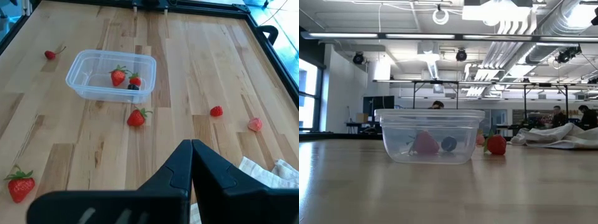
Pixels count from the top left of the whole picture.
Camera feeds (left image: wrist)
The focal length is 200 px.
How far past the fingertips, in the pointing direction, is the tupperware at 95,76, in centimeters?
38.2 cm.
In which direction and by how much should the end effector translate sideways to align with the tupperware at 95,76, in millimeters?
193 mm left.
